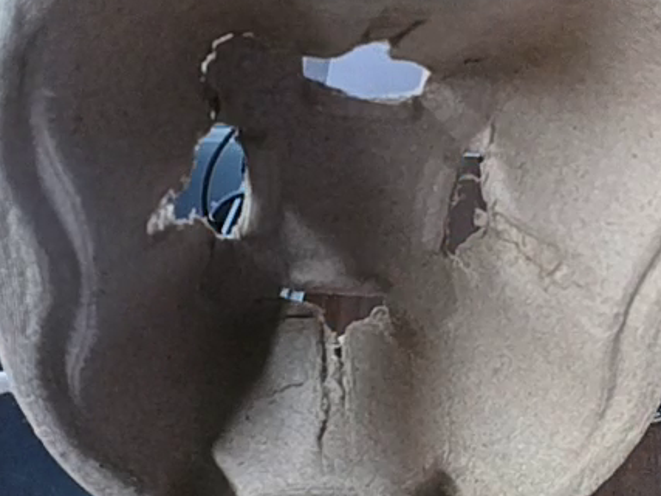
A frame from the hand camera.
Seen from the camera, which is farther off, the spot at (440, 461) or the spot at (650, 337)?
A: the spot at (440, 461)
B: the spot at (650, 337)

A: the spot at (440, 461)

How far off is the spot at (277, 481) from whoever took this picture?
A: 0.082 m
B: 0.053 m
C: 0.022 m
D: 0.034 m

A: 0.082 m

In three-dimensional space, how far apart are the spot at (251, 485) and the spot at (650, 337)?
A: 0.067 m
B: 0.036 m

A: 0.067 m

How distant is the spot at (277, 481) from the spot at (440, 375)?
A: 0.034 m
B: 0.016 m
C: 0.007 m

A: 0.034 m

